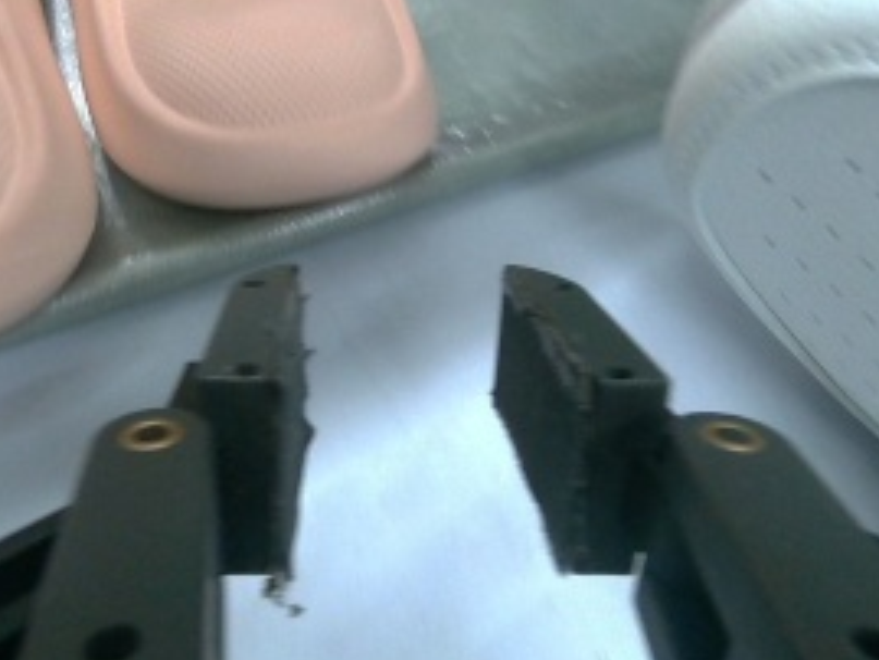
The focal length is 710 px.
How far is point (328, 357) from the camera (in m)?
0.164
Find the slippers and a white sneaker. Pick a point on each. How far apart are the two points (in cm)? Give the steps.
Slippers: at (236, 80), depth ≈ 16.2 cm
White sneaker: at (877, 220), depth ≈ 11.6 cm
Gap in the image plane ≈ 12.0 cm
Depth gap = 16.2 - 11.6 = 4.6 cm
Straight-line distance = √(gap in the image plane² + depth gap²) = √(12.0² + 4.6²) = 12.9 cm
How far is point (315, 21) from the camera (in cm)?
17.8
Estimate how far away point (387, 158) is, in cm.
16.8
